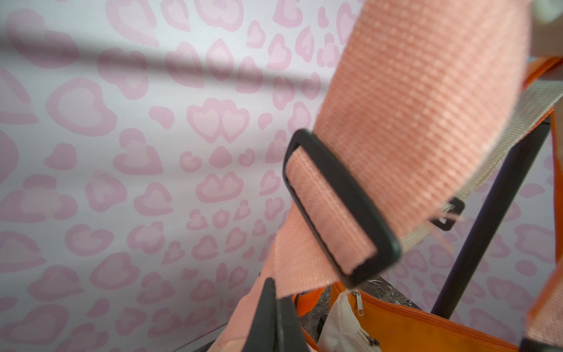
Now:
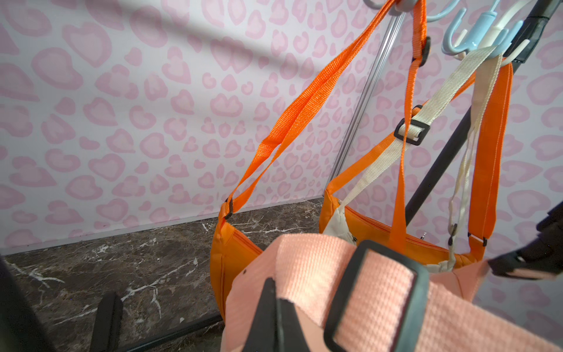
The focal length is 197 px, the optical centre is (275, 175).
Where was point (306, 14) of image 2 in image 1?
[314, 50]
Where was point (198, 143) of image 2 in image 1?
[184, 247]
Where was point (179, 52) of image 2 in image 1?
[139, 133]
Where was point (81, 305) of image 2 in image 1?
out of view
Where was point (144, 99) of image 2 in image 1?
[89, 212]
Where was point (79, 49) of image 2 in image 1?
out of view
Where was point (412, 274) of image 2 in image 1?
moved
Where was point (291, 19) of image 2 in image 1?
[296, 60]
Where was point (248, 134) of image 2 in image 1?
[254, 214]
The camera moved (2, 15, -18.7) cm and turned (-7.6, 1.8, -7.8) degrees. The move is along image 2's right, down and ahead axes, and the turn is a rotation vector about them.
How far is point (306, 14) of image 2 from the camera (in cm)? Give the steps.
Same point in image 1: (314, 50)
Lens distortion: small, but non-square pixels can throw off triangulation
Depth by eye: about 59.3 cm
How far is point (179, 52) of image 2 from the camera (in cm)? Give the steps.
Same point in image 1: (139, 133)
Lens distortion: small, but non-square pixels can throw off triangulation
Depth by eye: about 48.4 cm
